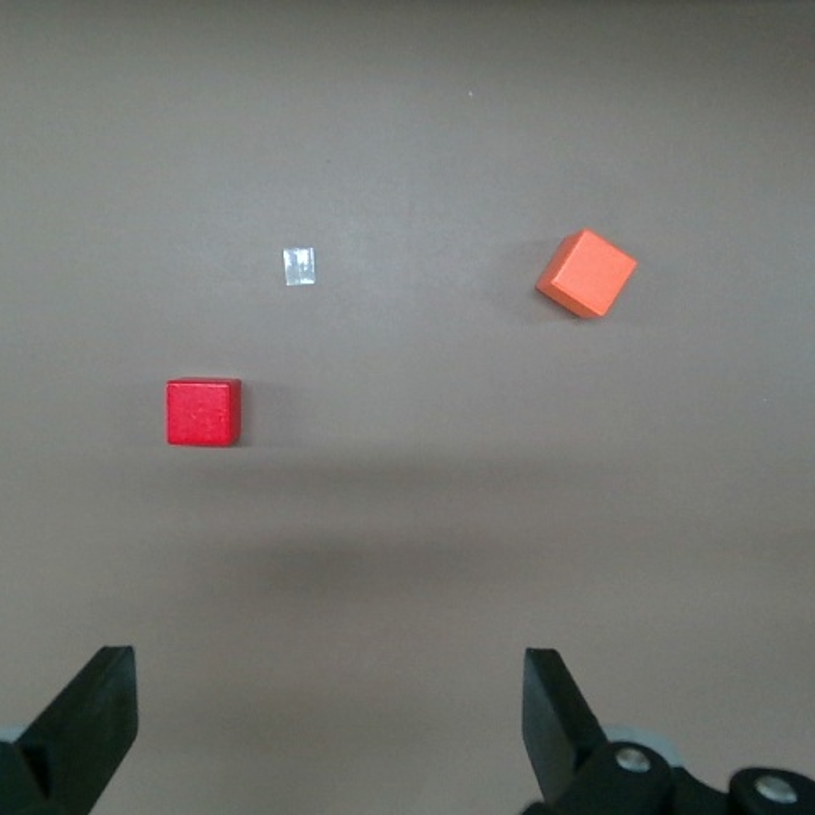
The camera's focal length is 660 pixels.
Operator: Of the red block at (201, 406) or the orange-red cube at (584, 275), which one would someone be wrong to call the one on the right in this photo?
Robot: the red block
Operator: A curtain drawn across the picture starting from the right side would cover which first, the red block at (201, 406) or the orange-red cube at (584, 275)?
Robot: the orange-red cube
